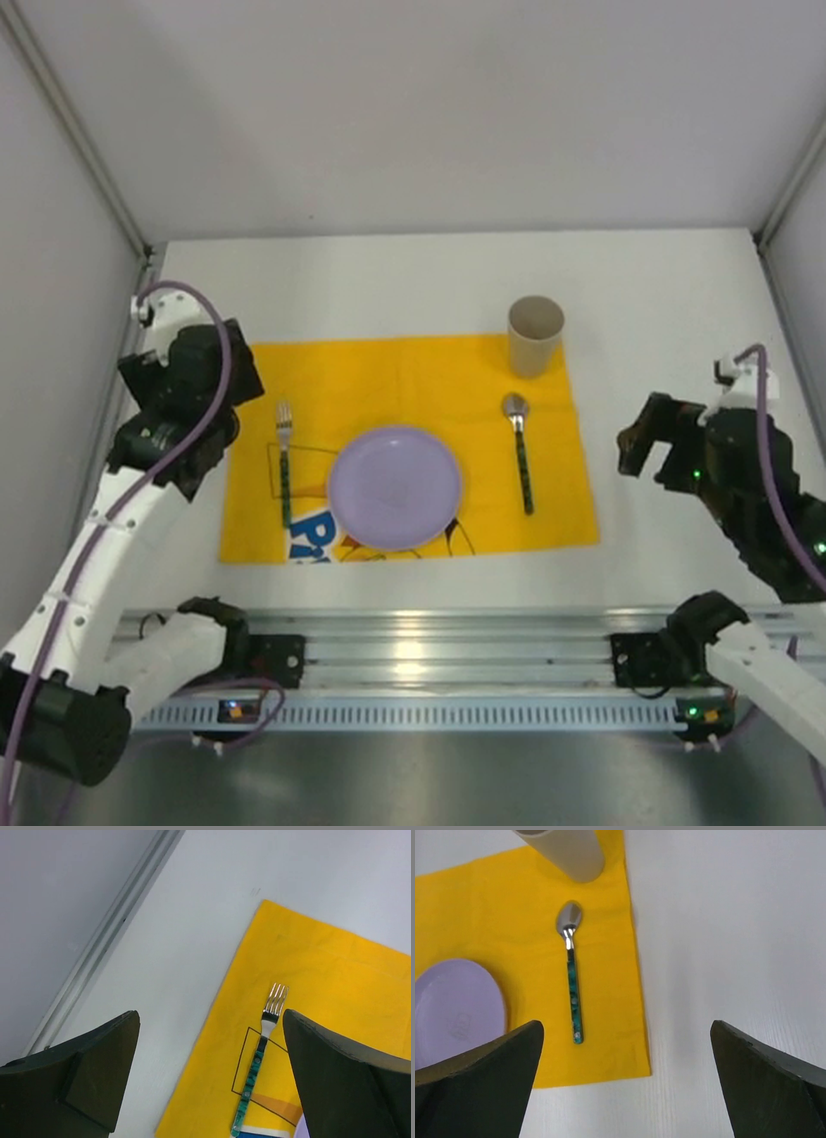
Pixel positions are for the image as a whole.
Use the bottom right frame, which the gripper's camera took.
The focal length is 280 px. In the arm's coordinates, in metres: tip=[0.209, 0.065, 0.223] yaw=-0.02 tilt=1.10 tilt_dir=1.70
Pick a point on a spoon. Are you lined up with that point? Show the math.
Spoon: pixel (571, 972)
Spot straight below the gripper: (674, 1037)
Error right in the image: about -0.137 m
Error up in the image: about 0.088 m
Image right, in the arm's axes = (cos(yaw), sin(yaw)) = (cos(-0.02), sin(-0.02)) = (1.000, -0.020)
Image up, in the arm's axes = (-sin(yaw), cos(yaw)) = (0.020, 1.000)
Move = error right * image right + error up * image up = -0.137 * (1.000, -0.020) + 0.088 * (0.020, 1.000) = (-0.135, 0.091) m
New position = tip + move = (0.209, 0.065) + (-0.135, 0.091) = (0.074, 0.156) m
Length of the move = sqrt((-0.135)^2 + 0.091^2) = 0.163 m
Lined up (within 0.02 m)? 0.163 >= 0.02, so no
